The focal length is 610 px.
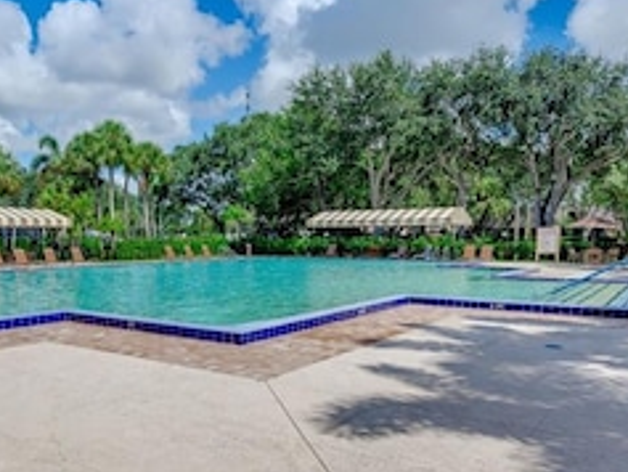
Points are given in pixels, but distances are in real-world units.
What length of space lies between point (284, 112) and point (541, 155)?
16.8 m

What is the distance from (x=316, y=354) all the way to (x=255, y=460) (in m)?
3.61

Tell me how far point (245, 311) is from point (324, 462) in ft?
33.5

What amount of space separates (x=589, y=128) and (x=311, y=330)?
1098 inches

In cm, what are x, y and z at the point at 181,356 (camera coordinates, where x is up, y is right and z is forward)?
(-151, -169, 732)

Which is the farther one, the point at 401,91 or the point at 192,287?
the point at 401,91

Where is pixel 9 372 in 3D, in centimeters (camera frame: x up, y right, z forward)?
(-151, -340, 623)

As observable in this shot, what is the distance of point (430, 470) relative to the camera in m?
4.06

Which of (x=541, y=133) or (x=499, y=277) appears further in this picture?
(x=541, y=133)

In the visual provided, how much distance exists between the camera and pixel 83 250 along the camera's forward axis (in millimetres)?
29545

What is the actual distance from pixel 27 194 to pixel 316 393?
208 feet

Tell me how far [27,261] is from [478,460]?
2729cm

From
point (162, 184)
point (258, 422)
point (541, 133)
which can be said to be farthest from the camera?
point (162, 184)

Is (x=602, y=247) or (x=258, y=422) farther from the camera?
(x=602, y=247)

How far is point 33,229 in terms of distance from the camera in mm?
31415

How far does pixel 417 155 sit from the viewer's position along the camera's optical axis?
126 ft

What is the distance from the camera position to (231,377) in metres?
6.32

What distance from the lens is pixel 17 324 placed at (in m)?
9.30

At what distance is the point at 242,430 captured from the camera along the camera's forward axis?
465 cm

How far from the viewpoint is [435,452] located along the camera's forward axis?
174 inches

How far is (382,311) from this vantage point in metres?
11.9

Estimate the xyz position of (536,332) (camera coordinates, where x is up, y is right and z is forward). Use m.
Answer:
(-1.53, 3.22, 9.67)

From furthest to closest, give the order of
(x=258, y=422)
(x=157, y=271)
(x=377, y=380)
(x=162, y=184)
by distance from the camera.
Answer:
1. (x=162, y=184)
2. (x=157, y=271)
3. (x=377, y=380)
4. (x=258, y=422)
